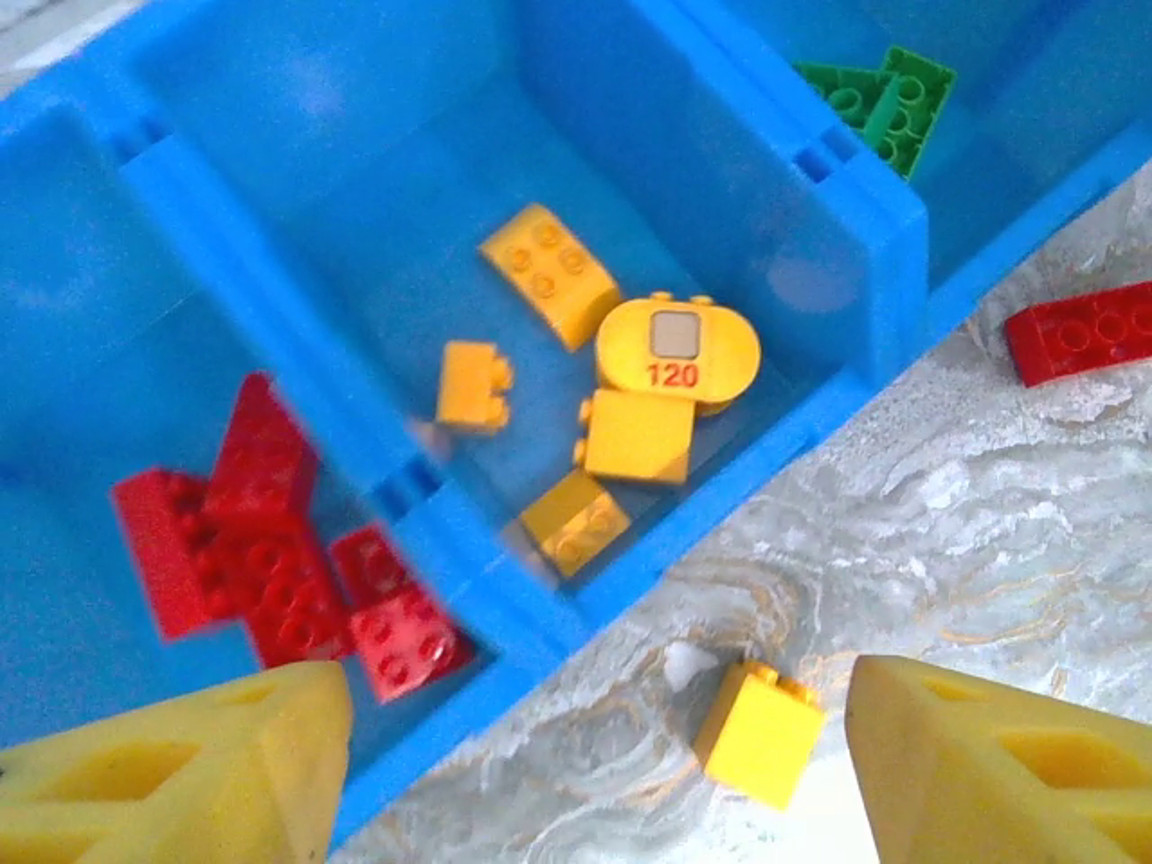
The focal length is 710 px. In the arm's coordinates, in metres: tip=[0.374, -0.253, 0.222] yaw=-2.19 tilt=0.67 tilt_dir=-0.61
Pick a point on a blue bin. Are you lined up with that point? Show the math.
Blue bin: at (186, 143)
Spot straight below the gripper: (598, 633)
Offset right in the picture ≈ -0.121 m
Offset up in the picture ≈ 0.142 m
Picture right, in the arm's axes = (cos(yaw), sin(yaw)) = (cos(-2.19), sin(-2.19)) = (-0.580, -0.814)
Picture up, in the arm's axes = (-sin(yaw), cos(yaw)) = (0.814, -0.580)
Move = offset right · picture right + offset up · picture up = -0.121 · (-0.580, -0.814) + 0.142 · (0.814, -0.580) = (0.186, 0.016) m
Target = tip + move = (0.374, -0.253) + (0.186, 0.016) = (0.560, -0.237) m
Length of the move = √(0.186² + 0.016²) = 0.187 m
Lined up (within 0.02 m)? 0.187 ≥ 0.02, so no
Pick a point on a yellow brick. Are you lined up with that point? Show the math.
Yellow brick: at (533, 251)
Spot straight below the gripper: (598, 633)
Offset right in the picture ≈ -0.028 m
Offset up in the picture ≈ 0.152 m
Picture right, in the arm's axes = (cos(yaw), sin(yaw)) = (cos(-2.19), sin(-2.19)) = (-0.580, -0.814)
Picture up, in the arm's axes = (-sin(yaw), cos(yaw)) = (0.814, -0.580)
Move = offset right · picture right + offset up · picture up = -0.028 · (-0.580, -0.814) + 0.152 · (0.814, -0.580) = (0.140, -0.065) m
Target = tip + move = (0.374, -0.253) + (0.140, -0.065) = (0.514, -0.318) m
Length of the move = √(0.140² + (-0.065)²) = 0.154 m
Lined up (within 0.02 m)? 0.154 ≥ 0.02, so no
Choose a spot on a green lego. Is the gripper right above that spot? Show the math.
Green lego: at (861, 94)
Spot straight below the gripper: (598, 633)
Offset right in the picture ≈ 0.112 m
Offset up in the picture ≈ 0.221 m
Picture right, in the arm's axes = (cos(yaw), sin(yaw)) = (cos(-2.19), sin(-2.19)) = (-0.580, -0.814)
Picture up, in the arm's axes = (-sin(yaw), cos(yaw)) = (0.814, -0.580)
Move = offset right · picture right + offset up · picture up = 0.112 · (-0.580, -0.814) + 0.221 · (0.814, -0.580) = (0.115, -0.219) m
Target = tip + move = (0.374, -0.253) + (0.115, -0.219) = (0.489, -0.472) m
Length of the move = √(0.115² + (-0.219)²) = 0.247 m
Lined up (within 0.02 m)? 0.247 ≥ 0.02, so no
